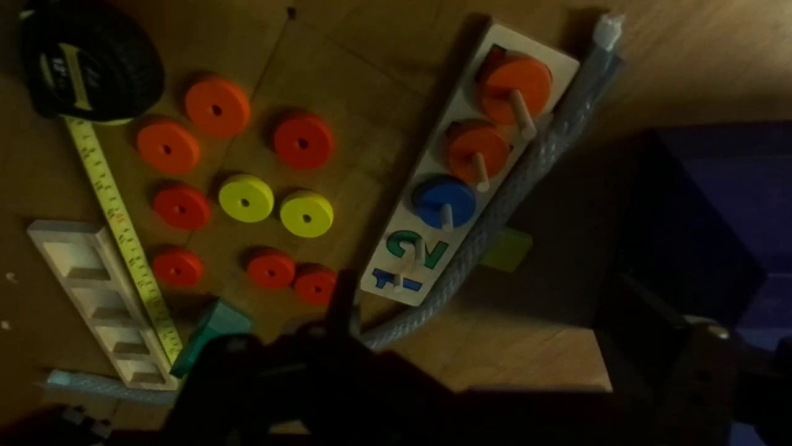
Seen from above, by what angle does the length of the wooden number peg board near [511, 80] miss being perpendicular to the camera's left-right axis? 18°
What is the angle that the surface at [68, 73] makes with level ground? 5°
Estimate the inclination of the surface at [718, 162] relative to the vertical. 1°
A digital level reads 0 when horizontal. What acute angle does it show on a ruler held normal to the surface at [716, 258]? 2°
